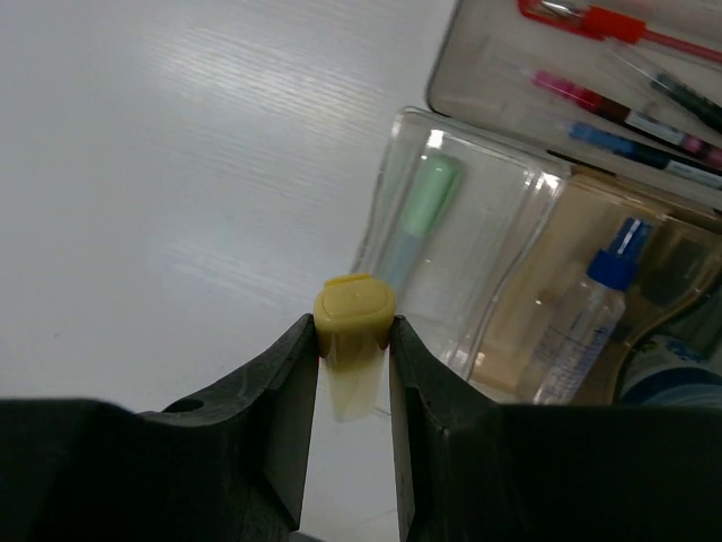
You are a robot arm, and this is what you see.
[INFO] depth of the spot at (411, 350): 11 cm
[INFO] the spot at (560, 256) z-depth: 27 cm
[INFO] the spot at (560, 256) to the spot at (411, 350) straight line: 19 cm
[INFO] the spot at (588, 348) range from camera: 25 cm
